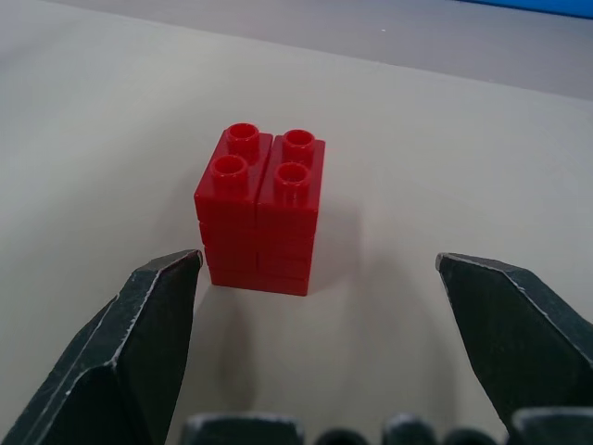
The camera is separated from the red cube at (259, 212) by 93 mm.
In camera coordinates, the point at (287, 171) has a depth of 96 mm.
The point at (437, 401) sits 93 mm from the camera.
For the point at (394, 222) versus the point at (302, 354), closer to the camera is the point at (302, 354).
Comparing how far the point at (326, 319) and the point at (497, 358) are from the camera, the farther is the point at (326, 319).
The point at (418, 404) appears at a camera distance of 93 mm.
distance from the point at (497, 358) to the red cube at (259, 212) is roughly 62 mm
